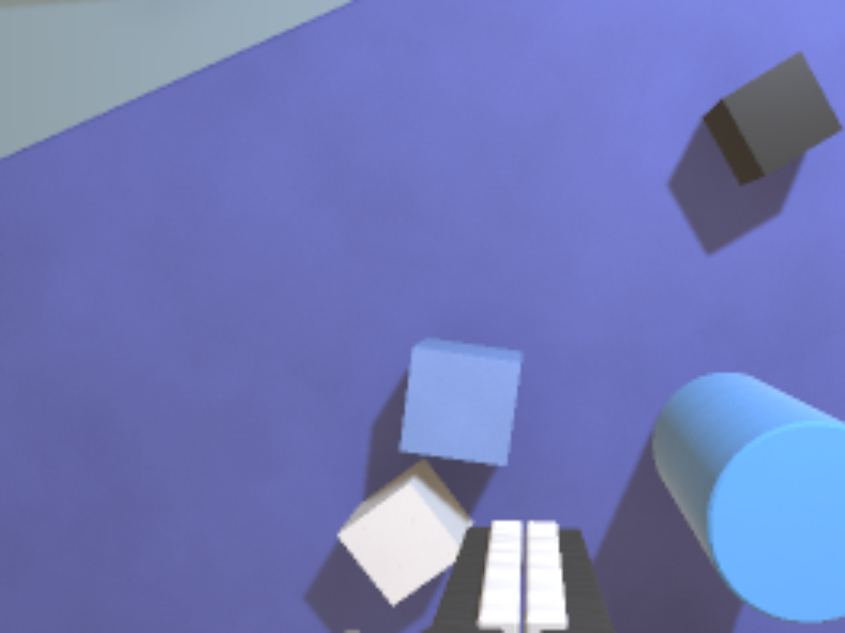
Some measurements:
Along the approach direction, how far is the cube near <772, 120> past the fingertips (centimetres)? It's 6.6 cm.
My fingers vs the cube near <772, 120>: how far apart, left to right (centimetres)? My estimate is 6.8 cm to the right.
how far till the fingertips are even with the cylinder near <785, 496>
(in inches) Close to 0.6 in.
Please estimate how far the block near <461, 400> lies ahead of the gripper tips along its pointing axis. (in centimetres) 6.3 cm along the approach axis.
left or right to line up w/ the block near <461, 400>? Easy: left.
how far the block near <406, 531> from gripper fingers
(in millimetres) Close to 73 mm.
